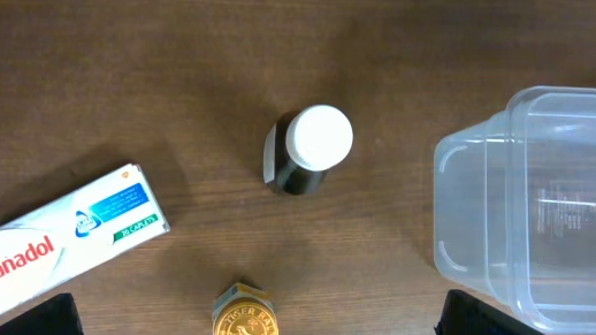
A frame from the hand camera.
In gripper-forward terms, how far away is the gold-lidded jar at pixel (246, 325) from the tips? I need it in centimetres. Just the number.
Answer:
9.3
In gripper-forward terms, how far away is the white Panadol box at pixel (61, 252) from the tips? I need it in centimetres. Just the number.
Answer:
12.2
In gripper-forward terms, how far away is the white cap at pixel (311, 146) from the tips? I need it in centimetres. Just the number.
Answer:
9.6
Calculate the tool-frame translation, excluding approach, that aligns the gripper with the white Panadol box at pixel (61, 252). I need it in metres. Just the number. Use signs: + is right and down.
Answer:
(-0.129, 0.074)
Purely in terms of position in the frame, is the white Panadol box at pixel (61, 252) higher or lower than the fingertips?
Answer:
higher
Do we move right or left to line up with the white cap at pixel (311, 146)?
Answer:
right
